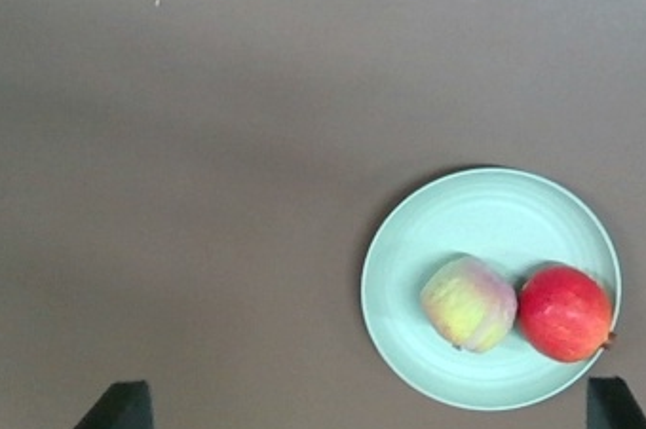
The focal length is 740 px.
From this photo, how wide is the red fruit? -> About 7.8 cm.
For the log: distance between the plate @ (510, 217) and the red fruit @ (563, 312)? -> About 9.5 cm.
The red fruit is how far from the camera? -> About 59.0 cm.
